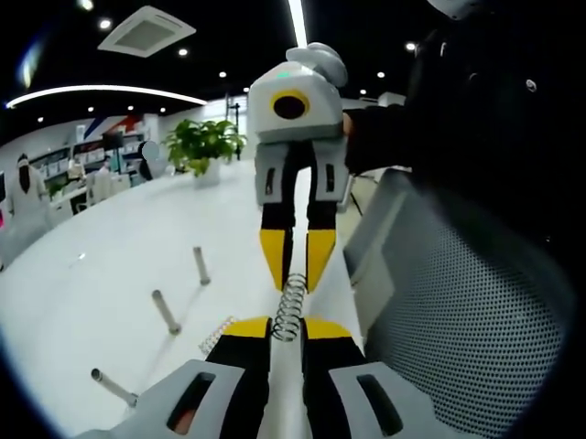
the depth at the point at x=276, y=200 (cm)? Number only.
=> 15.5
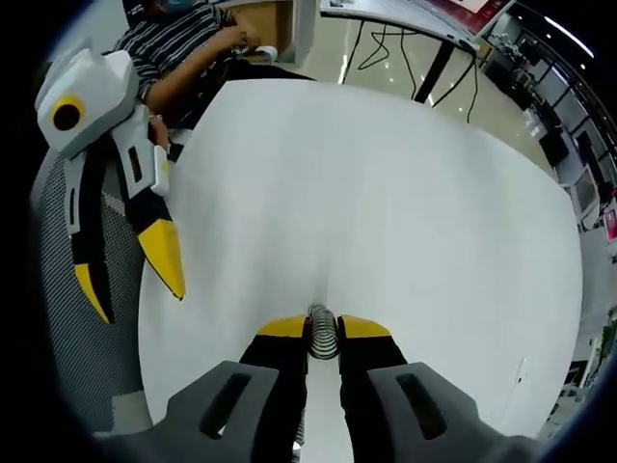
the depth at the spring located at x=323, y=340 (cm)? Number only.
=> 9.0
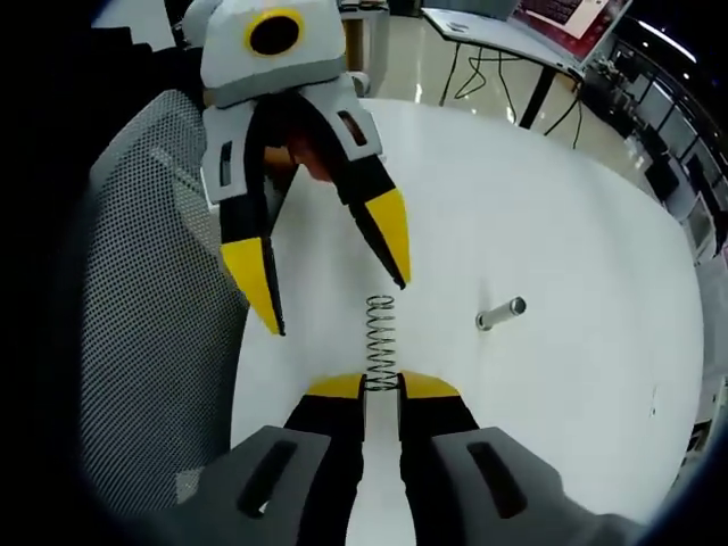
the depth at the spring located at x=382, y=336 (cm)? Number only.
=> 18.7
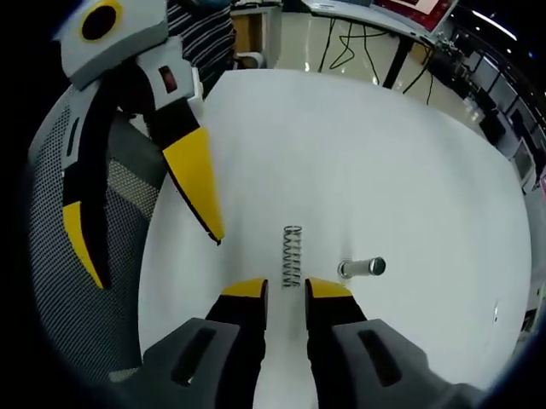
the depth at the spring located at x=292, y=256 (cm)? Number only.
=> 14.8
